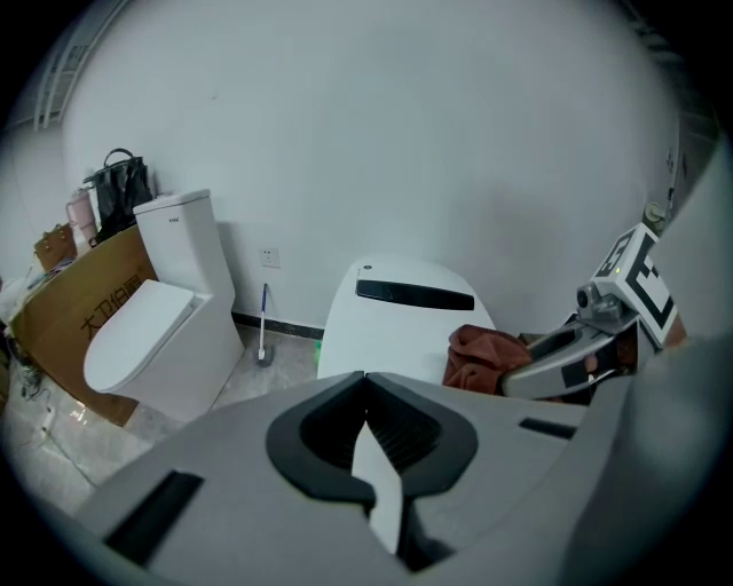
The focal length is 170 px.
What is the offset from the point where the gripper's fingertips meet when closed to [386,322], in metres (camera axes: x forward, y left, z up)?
(0.234, -0.032, -0.008)

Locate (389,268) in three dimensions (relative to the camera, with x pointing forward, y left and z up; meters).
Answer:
(0.456, -0.062, 0.064)

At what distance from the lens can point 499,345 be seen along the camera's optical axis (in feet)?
0.462

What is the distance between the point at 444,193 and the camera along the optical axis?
0.447 m

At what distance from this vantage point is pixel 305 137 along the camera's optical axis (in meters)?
0.381

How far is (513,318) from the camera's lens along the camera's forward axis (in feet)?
2.296

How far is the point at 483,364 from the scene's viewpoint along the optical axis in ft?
0.439

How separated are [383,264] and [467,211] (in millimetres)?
324

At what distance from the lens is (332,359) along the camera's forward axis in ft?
0.901

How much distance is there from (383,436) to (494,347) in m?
0.127

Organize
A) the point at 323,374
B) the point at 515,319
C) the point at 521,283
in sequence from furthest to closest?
the point at 515,319
the point at 521,283
the point at 323,374

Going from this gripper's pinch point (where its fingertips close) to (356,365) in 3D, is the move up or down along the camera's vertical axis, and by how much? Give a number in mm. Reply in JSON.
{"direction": "down", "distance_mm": 69}

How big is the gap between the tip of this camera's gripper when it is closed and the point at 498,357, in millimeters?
116

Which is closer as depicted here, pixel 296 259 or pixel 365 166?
pixel 365 166

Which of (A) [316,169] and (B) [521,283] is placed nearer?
(A) [316,169]

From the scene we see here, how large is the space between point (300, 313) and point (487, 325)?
71.6 cm

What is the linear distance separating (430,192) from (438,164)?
0.283 feet

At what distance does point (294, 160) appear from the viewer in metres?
0.418

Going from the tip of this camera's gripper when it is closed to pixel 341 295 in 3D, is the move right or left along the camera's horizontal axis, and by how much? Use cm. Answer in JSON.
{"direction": "left", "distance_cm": 6.4}

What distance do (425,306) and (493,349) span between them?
9.88 inches

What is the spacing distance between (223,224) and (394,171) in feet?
2.118

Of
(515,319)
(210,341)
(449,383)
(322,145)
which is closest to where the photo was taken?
(449,383)

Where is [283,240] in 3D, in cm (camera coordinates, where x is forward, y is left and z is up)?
(56.8, 29.7, 18.3)

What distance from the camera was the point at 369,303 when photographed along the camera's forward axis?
1.219ft

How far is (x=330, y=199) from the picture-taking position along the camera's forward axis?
484 mm

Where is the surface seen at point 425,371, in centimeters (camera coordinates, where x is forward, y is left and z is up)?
(27.8, -10.2, -13.9)
